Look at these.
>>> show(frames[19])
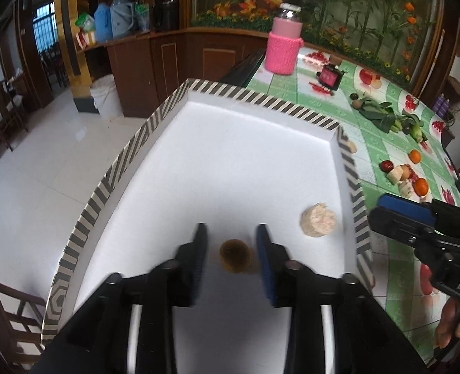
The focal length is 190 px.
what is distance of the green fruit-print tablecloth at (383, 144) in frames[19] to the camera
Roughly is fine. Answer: Approximately 275 mm.
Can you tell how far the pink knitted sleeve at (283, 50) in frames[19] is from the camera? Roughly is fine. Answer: Approximately 337 mm.
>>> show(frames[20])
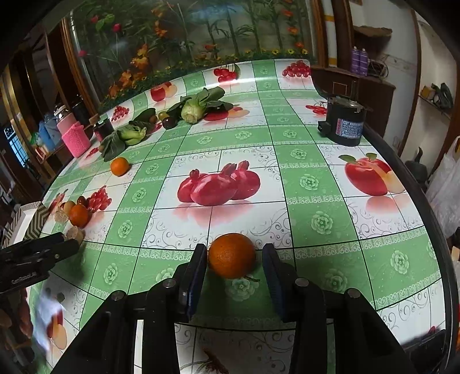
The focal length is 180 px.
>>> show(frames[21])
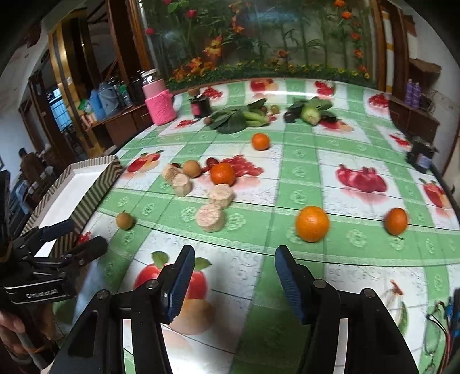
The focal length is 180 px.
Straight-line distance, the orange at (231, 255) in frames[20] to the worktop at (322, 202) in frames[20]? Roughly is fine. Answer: Approximately 100 mm.
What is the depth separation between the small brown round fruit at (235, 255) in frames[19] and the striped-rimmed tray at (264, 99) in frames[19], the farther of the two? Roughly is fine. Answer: Approximately 99 mm.
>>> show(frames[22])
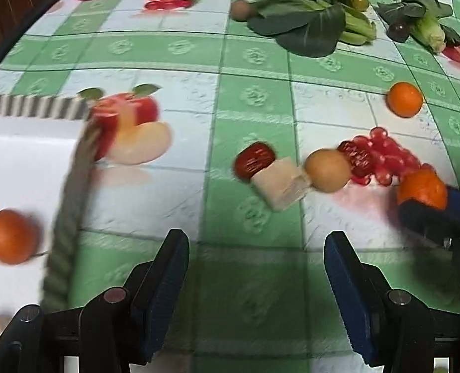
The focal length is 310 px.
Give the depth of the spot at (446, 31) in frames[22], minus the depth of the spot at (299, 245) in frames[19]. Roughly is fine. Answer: 140 mm.
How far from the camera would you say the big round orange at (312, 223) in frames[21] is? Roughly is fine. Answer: Approximately 144 mm.
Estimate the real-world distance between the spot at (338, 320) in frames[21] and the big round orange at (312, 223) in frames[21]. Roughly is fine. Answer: Approximately 105 mm.
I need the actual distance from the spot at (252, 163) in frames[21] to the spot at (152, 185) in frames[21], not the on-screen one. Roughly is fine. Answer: Approximately 162 mm.
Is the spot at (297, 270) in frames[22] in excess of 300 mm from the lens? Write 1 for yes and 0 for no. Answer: 0
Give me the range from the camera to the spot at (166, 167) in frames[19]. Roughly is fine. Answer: Approximately 179 mm.
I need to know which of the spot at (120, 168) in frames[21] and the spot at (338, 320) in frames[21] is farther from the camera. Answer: The spot at (120, 168) in frames[21].
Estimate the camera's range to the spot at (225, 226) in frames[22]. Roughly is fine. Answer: Approximately 173 mm.
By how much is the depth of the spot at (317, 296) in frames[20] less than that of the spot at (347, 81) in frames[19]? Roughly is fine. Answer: 377 mm.
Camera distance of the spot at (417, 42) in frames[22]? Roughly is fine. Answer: Approximately 302 mm.
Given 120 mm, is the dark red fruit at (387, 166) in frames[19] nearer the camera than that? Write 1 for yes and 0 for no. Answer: 0
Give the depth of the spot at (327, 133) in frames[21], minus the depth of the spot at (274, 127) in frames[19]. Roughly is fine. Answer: 59 mm.
